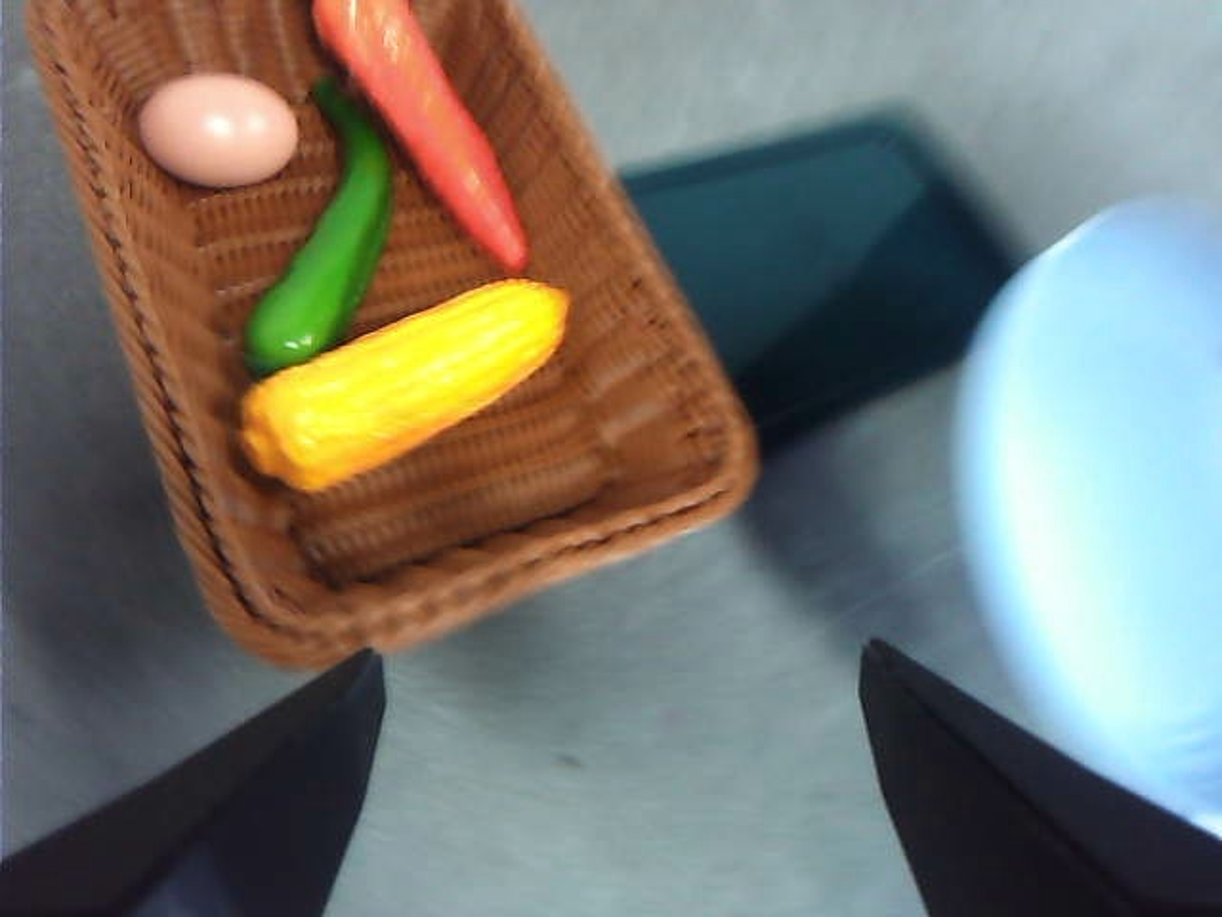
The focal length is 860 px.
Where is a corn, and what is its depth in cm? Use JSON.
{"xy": [401, 383], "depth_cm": 30.9}
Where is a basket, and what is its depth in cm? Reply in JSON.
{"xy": [650, 363], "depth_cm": 35.5}
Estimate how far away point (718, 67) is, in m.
0.53
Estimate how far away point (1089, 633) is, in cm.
29.0
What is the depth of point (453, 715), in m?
0.32
